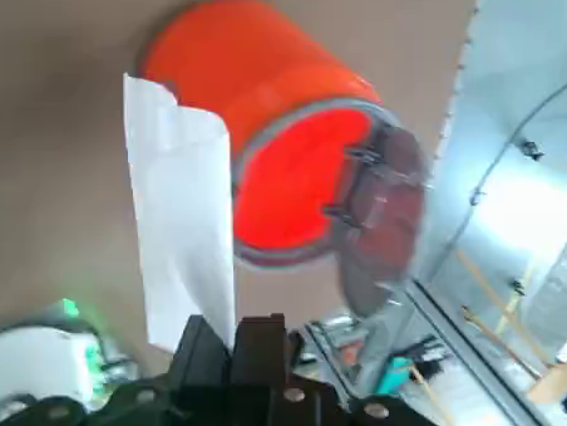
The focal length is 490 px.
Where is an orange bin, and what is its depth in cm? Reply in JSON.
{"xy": [233, 59], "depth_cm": 37.2}
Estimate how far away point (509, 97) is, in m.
1.99
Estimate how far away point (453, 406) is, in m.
3.10
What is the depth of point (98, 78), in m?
0.46
